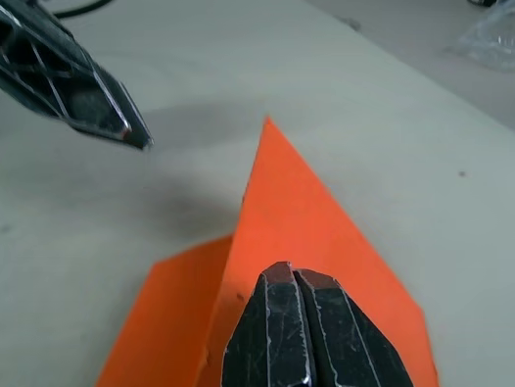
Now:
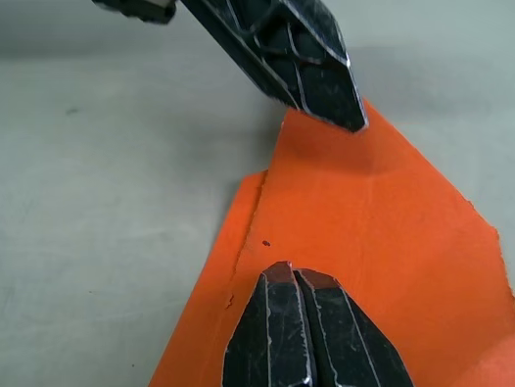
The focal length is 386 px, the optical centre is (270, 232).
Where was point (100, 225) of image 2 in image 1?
[26, 337]
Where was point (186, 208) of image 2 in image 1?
[103, 310]
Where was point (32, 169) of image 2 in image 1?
out of view
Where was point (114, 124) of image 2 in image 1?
[40, 239]
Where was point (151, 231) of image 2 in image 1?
[72, 336]
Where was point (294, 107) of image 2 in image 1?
moved
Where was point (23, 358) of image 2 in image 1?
out of view
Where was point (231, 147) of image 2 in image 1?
[144, 247]
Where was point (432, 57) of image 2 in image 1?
[320, 138]
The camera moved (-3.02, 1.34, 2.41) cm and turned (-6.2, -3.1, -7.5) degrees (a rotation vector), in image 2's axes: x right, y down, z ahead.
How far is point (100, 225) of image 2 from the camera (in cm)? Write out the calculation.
Same point in image 1: (26, 337)
Lens distortion: small
With the camera's turn undone = (26, 337) rotated by (6.2, 3.1, 7.5) degrees = (50, 261)
Disparity in x = 50 - 100 = -50 px
Pixels from centre = 50 - 270 = -220 px
Depth = (focal length · move right - pixels from centre · move ahead) / disparity = (386 · (-3.02) - (-220) · 2.41) / (-50) = (-1165.72 - (-530.2)) / (-50) = -635.52 / (-50) = 12.7 cm
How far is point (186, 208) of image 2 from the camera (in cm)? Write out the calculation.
Same point in image 1: (103, 310)
Lens distortion: small
With the camera's turn undone = (103, 310) rotated by (6.2, 3.1, 7.5) degrees = (123, 246)
Disparity in x = 123 - 186 = -63 px
Pixels from centre = 123 - 270 = -147 px
Depth = (focal length · move right - pixels from centre · move ahead) / disparity = (386 · (-3.02) - (-147) · 2.41) / (-63) = (-1165.72 - (-354.27)) / (-63) = -811.45 / (-63) = 12.9 cm
